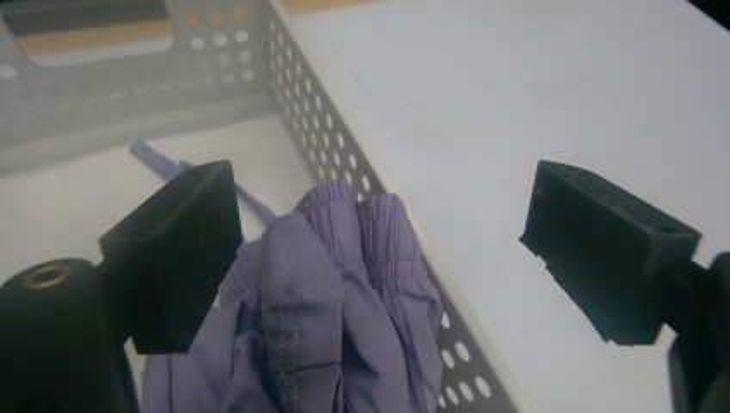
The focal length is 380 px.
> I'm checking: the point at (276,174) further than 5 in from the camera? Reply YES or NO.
YES.
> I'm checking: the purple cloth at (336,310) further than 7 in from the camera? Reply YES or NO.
NO.
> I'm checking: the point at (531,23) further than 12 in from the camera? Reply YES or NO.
YES.
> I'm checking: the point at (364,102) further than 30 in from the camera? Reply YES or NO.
NO.
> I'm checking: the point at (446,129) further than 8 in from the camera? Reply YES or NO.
YES.
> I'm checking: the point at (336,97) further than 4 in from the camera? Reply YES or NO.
YES.
